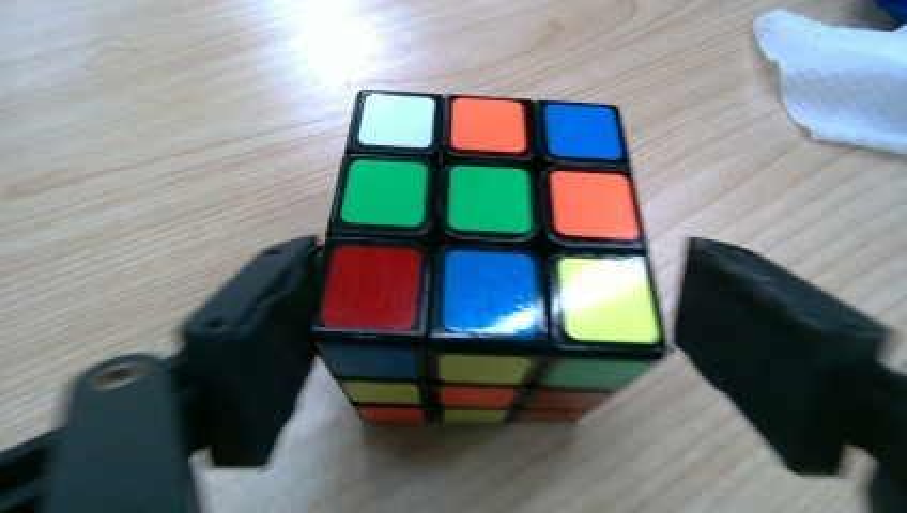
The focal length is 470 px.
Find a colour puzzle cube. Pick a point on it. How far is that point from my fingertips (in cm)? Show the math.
Where the fingertips would meet: pixel (494, 264), depth ≈ 11.2 cm
Colour puzzle cube: pixel (486, 321), depth ≈ 6.4 cm
Ahead = object depth - fingertip depth = 6.4 - 11.2 = -4.8 cm
Right of the fingertips ≈ -0.5 cm
Down from the fingertips ≈ 0.7 cm
Distance = √(ahead² + right² + down²) = √((-4.8)² + (-0.5)² + 0.7²) = 4.9 cm
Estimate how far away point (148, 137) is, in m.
0.162
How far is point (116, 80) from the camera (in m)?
0.175
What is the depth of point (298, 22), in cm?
19.7
